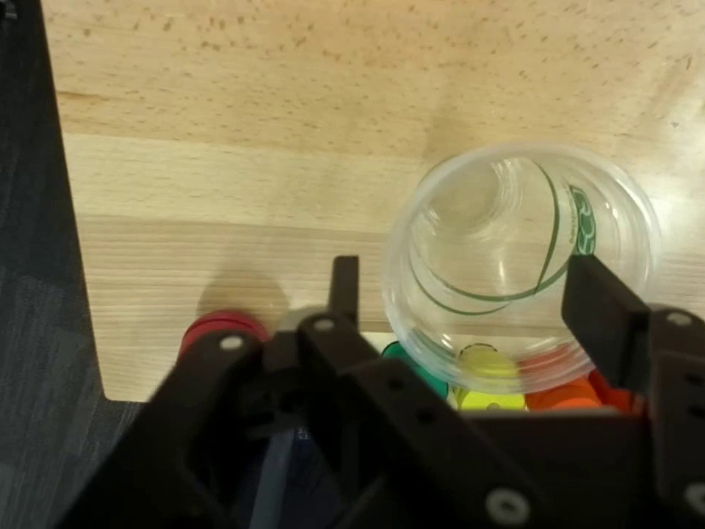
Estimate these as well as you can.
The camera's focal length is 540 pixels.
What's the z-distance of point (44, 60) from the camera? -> 114.4 centimetres.
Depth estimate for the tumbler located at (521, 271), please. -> Roughly 29.9 centimetres.
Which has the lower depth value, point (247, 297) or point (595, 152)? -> Point (595, 152), by the look of it.
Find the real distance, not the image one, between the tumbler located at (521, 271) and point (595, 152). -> 7.4 centimetres or so.
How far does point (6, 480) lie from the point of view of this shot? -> Depth: 161.3 centimetres.
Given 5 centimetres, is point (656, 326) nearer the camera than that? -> No
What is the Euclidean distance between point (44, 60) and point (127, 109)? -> Best guess: 106.2 centimetres.
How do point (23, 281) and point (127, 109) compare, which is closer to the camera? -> Point (127, 109) is closest.
